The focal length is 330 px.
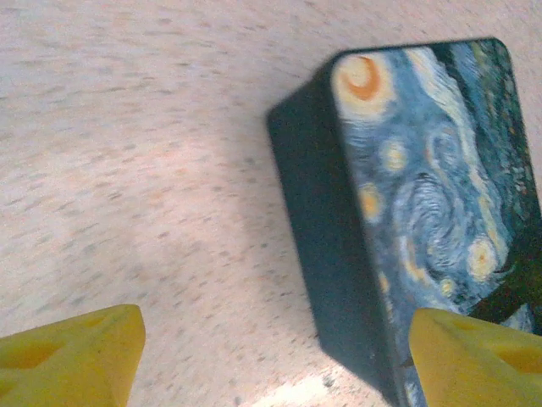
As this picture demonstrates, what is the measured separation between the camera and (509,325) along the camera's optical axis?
0.177 metres

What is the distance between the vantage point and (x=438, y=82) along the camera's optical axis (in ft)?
0.530

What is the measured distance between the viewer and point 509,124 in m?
0.183

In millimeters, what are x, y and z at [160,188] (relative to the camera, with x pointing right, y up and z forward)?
(-60, 8, 178)

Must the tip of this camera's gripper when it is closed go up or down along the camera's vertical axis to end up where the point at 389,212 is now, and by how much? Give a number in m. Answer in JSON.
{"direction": "up", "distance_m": 0.030}

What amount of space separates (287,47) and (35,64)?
141 mm

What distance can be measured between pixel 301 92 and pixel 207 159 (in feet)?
0.218

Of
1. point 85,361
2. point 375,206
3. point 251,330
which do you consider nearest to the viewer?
point 85,361

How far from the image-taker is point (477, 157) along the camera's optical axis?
0.171 m

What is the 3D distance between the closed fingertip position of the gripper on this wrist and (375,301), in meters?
0.069

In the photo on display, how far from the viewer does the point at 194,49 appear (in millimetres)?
189

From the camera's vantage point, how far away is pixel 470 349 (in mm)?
66

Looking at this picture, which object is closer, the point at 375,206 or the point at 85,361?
the point at 85,361

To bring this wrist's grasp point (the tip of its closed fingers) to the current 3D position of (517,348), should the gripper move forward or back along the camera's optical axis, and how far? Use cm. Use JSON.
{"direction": "back", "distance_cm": 2.4}

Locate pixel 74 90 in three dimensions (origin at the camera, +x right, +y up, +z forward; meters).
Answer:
(-0.098, 0.056, 0.163)

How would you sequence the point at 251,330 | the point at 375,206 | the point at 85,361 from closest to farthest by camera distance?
1. the point at 85,361
2. the point at 375,206
3. the point at 251,330

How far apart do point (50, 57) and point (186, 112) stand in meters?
0.069

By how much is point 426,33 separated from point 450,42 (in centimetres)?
12.6

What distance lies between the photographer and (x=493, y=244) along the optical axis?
173mm

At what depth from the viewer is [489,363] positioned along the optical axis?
6.1cm

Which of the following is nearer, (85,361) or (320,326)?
(85,361)

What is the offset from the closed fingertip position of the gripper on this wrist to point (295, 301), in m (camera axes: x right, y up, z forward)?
(0.015, -0.028, 0.117)

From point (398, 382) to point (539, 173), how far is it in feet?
1.007

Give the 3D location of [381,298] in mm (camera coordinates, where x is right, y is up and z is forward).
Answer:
(48, -41, 143)

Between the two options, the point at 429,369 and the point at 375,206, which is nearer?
the point at 429,369

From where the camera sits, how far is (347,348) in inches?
7.15

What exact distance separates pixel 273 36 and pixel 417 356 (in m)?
0.197
